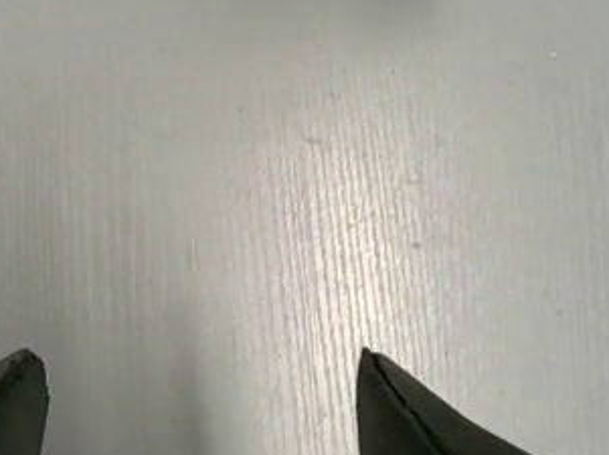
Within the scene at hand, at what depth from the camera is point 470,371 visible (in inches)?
11.67

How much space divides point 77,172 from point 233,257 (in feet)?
0.215

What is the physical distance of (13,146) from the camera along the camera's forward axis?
287mm

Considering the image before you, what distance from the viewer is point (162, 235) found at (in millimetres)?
289

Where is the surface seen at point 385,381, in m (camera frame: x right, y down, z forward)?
(0.013, 0.025, 0.129)

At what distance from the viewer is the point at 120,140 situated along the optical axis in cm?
29.2

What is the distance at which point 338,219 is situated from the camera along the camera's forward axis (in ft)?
0.978

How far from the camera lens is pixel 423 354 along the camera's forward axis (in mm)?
295

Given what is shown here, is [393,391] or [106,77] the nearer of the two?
[393,391]

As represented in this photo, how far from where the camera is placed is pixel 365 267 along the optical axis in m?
0.297

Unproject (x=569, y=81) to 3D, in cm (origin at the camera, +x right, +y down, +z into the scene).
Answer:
(10.0, -5.5, 31.6)

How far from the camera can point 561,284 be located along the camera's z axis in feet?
1.001

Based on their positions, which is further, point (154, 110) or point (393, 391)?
point (154, 110)

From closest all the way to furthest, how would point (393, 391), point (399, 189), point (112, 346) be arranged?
1. point (393, 391)
2. point (112, 346)
3. point (399, 189)

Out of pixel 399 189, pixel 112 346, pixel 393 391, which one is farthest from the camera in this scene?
pixel 399 189

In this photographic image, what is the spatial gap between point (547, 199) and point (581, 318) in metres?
0.047

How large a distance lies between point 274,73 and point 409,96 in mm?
52

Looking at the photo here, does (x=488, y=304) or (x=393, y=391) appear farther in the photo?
(x=488, y=304)

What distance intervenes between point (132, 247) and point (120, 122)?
47 millimetres

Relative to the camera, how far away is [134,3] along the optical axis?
300mm

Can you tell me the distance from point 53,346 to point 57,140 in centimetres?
7.6

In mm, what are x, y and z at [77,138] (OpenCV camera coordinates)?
(-84, -33, 290)

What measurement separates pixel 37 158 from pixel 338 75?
0.117 meters
